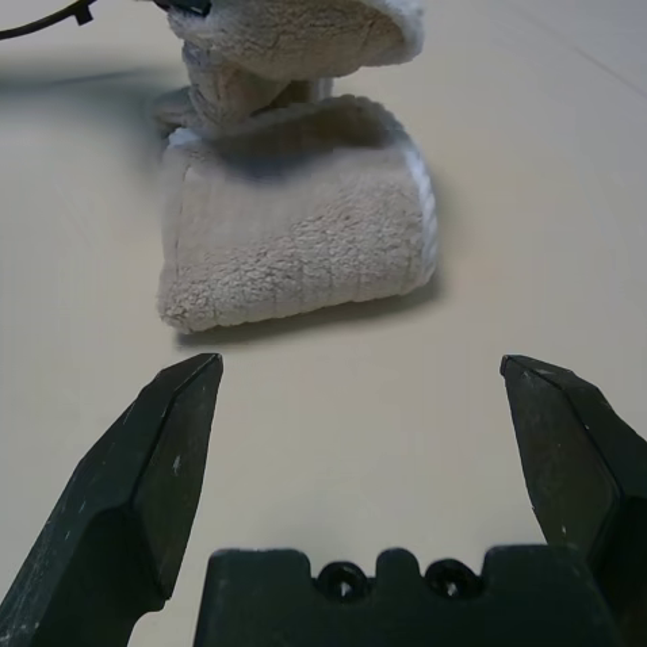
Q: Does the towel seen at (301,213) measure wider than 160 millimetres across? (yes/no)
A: no
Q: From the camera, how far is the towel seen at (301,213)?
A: around 0.246 metres
